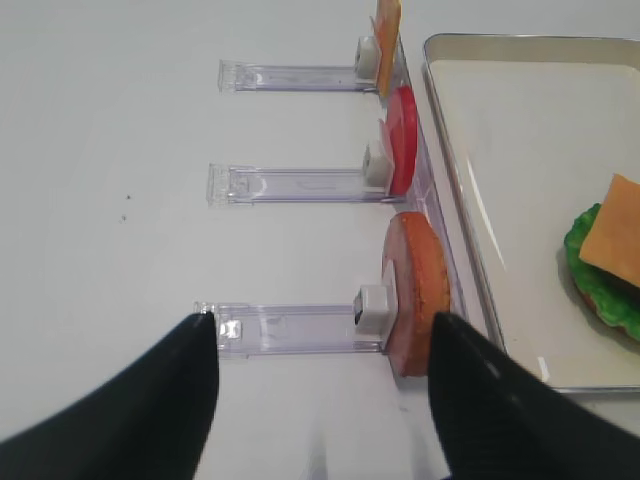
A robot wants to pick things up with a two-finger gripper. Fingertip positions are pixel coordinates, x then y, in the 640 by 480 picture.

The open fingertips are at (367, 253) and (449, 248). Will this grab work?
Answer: Yes

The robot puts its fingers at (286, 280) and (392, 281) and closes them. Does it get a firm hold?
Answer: No

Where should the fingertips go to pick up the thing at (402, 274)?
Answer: [[362, 279], [467, 278]]

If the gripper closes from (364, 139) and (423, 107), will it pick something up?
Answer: Yes

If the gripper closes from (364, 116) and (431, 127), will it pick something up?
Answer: Yes

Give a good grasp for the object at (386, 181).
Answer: [[364, 123], [440, 159]]

